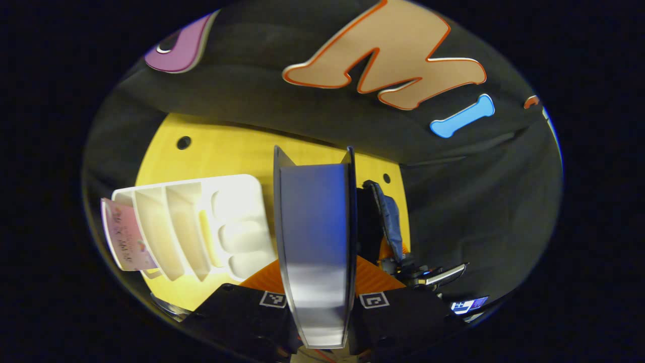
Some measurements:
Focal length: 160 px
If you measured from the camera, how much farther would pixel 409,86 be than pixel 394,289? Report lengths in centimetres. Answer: 15.9 cm
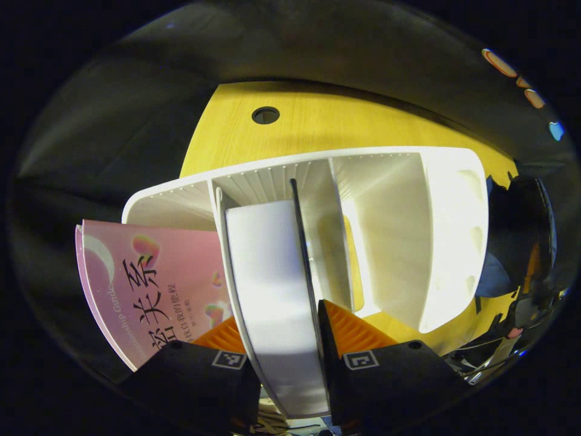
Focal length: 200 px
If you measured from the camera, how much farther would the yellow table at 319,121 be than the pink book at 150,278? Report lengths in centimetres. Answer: 24.0 cm
